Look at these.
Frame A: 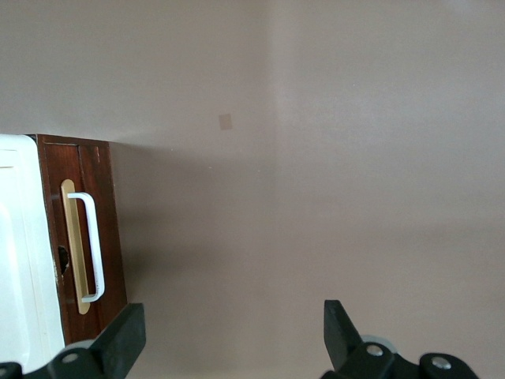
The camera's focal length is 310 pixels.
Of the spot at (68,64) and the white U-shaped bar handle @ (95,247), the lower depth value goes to the white U-shaped bar handle @ (95,247).
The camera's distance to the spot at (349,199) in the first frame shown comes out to 24.6 in.
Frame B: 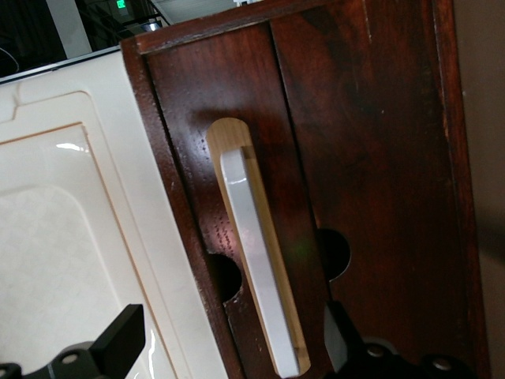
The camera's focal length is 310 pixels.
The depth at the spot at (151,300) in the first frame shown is 25.2 in.
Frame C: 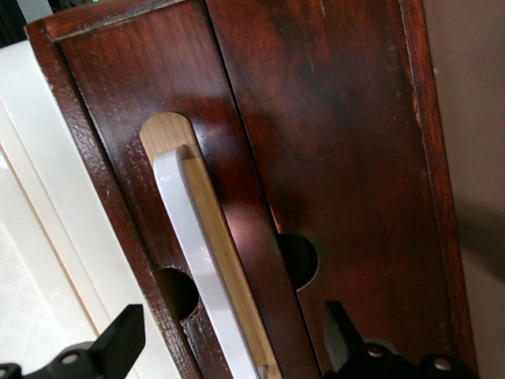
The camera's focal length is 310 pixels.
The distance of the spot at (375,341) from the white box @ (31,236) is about 9.2 in.
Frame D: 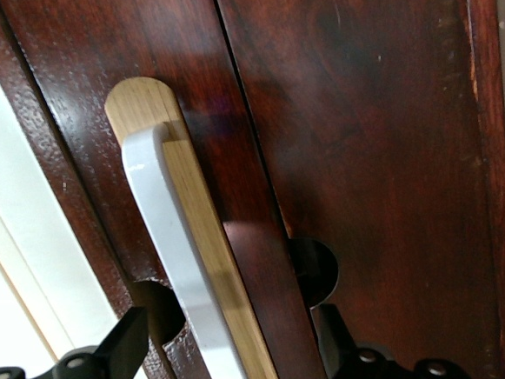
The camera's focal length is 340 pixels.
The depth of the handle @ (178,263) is 5.0 in.
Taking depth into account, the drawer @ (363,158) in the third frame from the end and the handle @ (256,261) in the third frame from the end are 3.9 in apart.
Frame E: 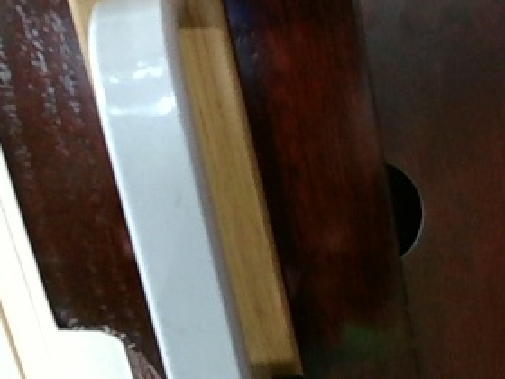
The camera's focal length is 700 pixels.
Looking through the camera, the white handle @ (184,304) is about 4.6 in away.
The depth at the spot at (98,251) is 6.0 in.
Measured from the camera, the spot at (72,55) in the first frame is 22.3 in away.
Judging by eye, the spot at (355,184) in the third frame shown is 7.3 in from the camera.
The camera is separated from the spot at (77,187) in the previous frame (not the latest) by 5.9 in.
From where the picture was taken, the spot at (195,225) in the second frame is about 8.6 in away.
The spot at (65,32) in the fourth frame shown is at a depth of 5.2 in.
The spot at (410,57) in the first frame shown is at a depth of 23.1 in.
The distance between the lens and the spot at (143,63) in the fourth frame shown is 5.4 in.
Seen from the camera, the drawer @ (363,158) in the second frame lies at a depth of 8.1 in.
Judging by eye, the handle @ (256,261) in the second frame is 7.4 in from the camera.
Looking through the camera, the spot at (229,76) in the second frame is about 7.6 in away.
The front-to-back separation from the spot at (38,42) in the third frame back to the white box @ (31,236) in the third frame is 1.1 in.
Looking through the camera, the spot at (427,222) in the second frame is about 8.5 in away.
